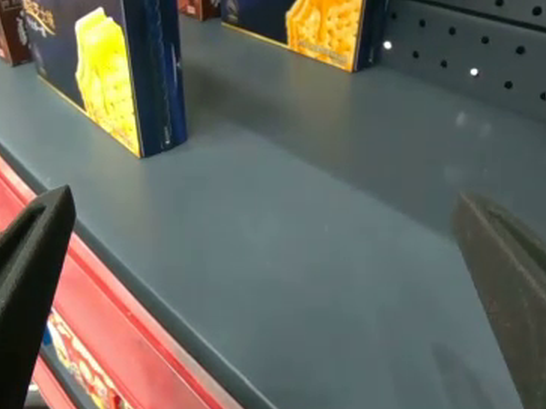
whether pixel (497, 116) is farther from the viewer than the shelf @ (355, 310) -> Yes.
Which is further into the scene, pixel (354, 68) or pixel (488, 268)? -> pixel (354, 68)
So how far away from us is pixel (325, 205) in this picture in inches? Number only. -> 12
